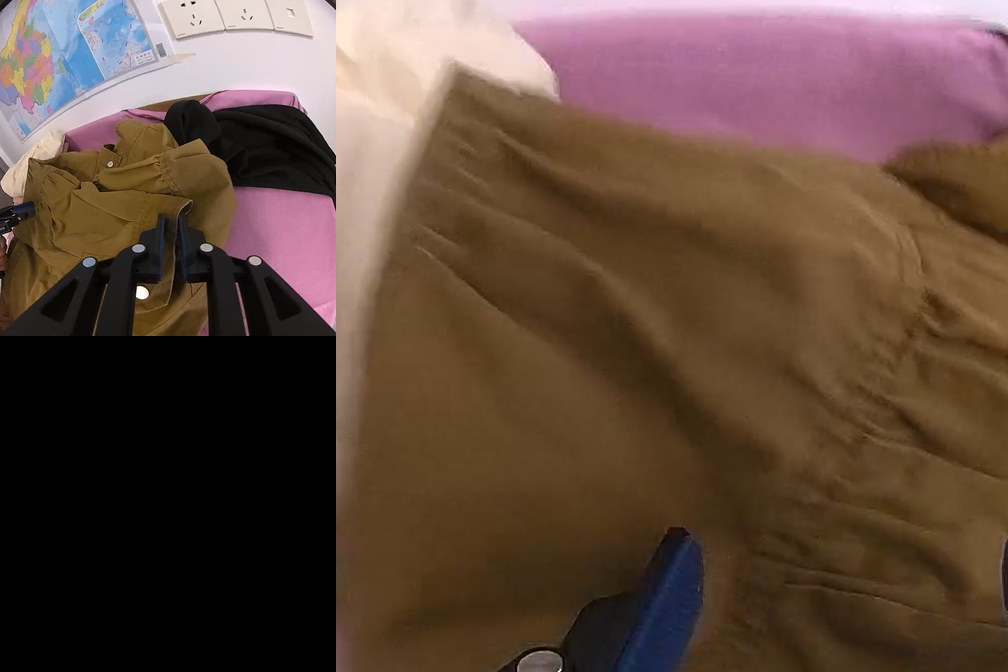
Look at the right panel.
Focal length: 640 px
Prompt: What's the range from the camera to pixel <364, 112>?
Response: Approximately 19.9 cm.

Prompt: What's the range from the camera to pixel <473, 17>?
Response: Approximately 22.8 cm.

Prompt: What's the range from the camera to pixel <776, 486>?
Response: Approximately 12.4 cm.

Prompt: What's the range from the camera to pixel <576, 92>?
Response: Approximately 31.0 cm.

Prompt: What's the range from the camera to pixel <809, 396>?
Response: Approximately 12.3 cm.

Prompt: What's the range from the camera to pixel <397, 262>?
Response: Approximately 13.0 cm.

